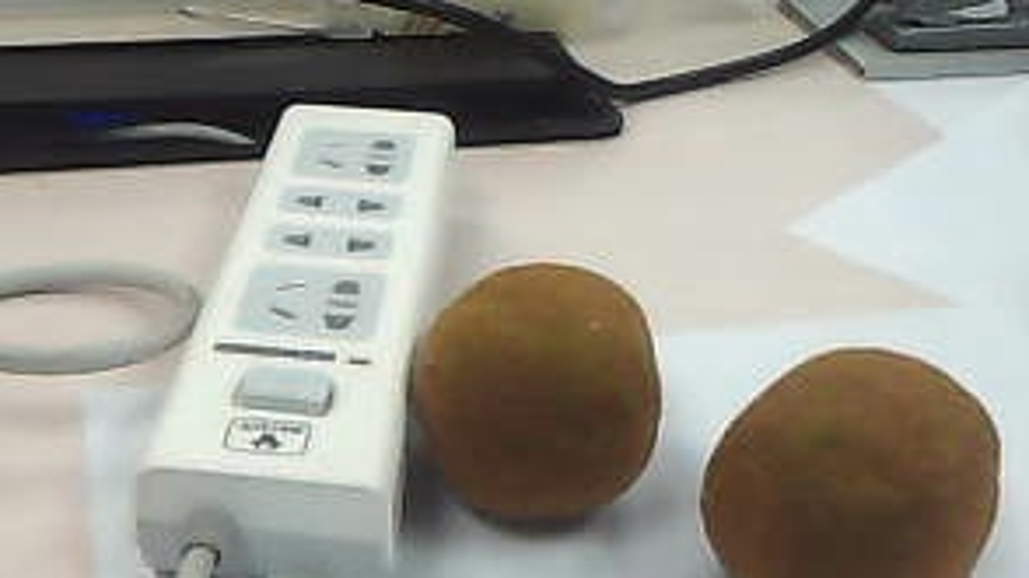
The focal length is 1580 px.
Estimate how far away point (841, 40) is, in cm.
66.6
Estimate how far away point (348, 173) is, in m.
0.466
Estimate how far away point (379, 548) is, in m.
0.343
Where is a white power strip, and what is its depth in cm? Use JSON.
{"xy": [274, 460], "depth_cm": 34.2}
